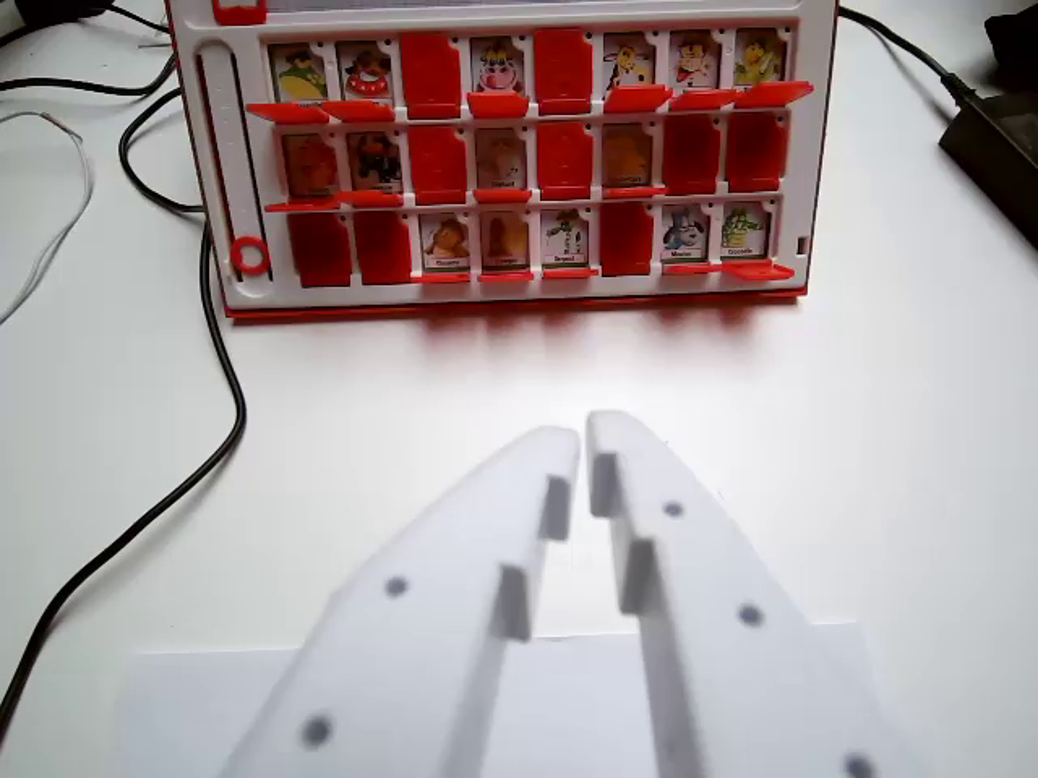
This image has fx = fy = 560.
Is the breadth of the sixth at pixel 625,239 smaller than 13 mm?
No
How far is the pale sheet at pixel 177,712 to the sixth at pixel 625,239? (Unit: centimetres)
28 cm
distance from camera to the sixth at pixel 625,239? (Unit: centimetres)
29 cm
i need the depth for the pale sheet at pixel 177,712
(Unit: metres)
0.21 m
